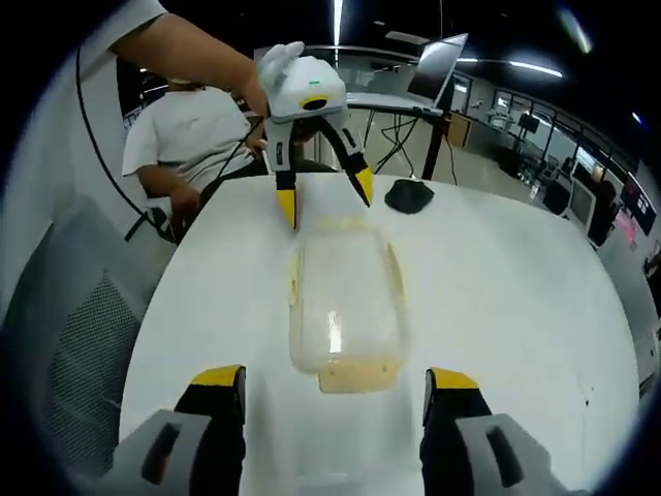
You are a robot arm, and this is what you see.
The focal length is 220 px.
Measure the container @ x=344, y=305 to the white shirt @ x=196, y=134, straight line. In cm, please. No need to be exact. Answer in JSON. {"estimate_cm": 78}
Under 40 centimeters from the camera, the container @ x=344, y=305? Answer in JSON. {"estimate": true}
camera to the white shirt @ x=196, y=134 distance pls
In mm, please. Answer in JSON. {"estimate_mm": 558}
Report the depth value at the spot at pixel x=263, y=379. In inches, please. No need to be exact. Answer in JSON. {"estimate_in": 6}
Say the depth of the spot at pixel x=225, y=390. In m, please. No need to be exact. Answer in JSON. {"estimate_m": 0.08}
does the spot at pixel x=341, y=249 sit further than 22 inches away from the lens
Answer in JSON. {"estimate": false}
